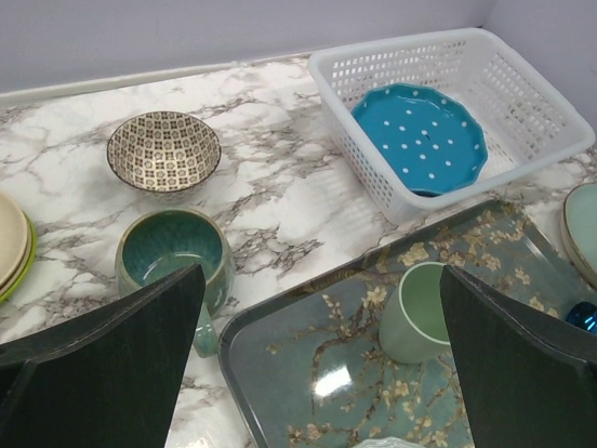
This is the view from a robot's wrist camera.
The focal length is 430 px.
Should a hand pushing the green cup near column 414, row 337 toward the gripper rest on its left side, camera's view?

no

In a 180-degree rotated copy of this photo, is the gripper to the left of the green cup?

no

